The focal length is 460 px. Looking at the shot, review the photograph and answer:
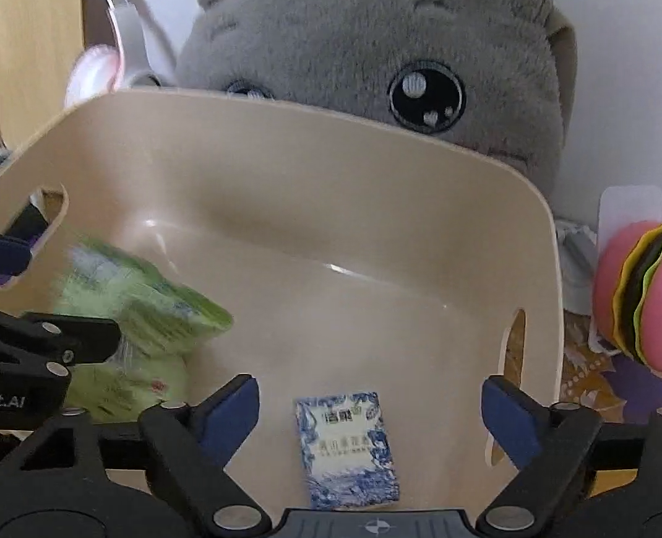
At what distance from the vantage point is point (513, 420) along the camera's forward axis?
101mm

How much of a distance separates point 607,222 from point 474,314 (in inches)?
4.34

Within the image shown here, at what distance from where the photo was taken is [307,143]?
0.264 meters

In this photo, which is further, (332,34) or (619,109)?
(619,109)

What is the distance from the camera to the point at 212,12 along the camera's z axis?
0.256m

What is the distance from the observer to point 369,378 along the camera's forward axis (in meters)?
0.281

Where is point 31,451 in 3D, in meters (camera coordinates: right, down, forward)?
(-0.057, 0.033, 0.068)

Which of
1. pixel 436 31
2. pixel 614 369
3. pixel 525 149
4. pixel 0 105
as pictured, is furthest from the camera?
pixel 0 105

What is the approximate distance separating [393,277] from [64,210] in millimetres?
236

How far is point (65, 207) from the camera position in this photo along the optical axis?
0.927 ft

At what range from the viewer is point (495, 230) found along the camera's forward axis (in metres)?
0.251

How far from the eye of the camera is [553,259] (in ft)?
0.622

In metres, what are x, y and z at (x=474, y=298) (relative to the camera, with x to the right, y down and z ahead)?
(0.093, 0.019, 0.291)

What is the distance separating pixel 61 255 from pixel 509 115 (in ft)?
0.996

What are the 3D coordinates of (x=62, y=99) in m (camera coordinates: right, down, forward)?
(-0.232, -0.143, 0.328)

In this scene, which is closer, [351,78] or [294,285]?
[351,78]

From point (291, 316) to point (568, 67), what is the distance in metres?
0.242

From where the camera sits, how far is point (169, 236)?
33.6 cm

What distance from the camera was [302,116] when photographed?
25.3cm

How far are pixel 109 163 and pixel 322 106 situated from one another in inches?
6.26

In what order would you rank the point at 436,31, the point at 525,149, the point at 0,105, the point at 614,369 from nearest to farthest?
the point at 436,31 → the point at 525,149 → the point at 614,369 → the point at 0,105

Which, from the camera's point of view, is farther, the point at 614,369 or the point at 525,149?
the point at 614,369

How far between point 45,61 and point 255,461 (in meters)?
0.354
